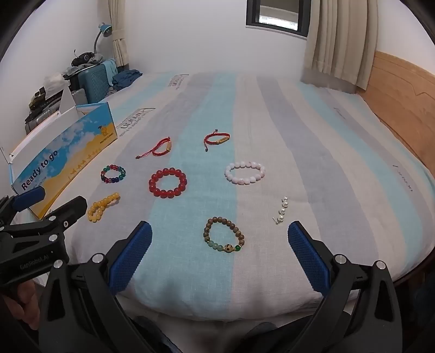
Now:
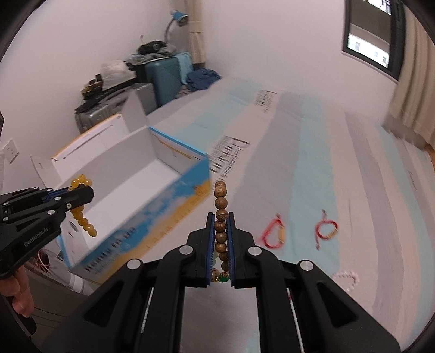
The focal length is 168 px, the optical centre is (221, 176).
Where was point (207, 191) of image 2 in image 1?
[113, 135]
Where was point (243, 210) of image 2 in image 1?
[140, 140]
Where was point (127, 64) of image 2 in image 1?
[63, 76]
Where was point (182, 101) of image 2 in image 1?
[108, 97]
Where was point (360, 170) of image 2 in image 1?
[266, 107]
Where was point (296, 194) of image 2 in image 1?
[189, 125]
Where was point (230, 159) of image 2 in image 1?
[137, 119]
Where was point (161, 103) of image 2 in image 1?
hidden
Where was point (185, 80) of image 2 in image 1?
[112, 82]
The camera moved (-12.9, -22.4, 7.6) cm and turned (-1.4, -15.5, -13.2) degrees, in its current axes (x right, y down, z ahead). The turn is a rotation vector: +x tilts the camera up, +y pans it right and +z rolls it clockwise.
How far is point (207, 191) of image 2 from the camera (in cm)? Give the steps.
In image 1: (113, 135)
Lens distortion: too large to triangulate
Depth ~ 39.4 cm
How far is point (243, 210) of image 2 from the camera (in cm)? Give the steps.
In image 1: (140, 140)
Lens distortion: too large to triangulate
Depth ~ 38.2 cm
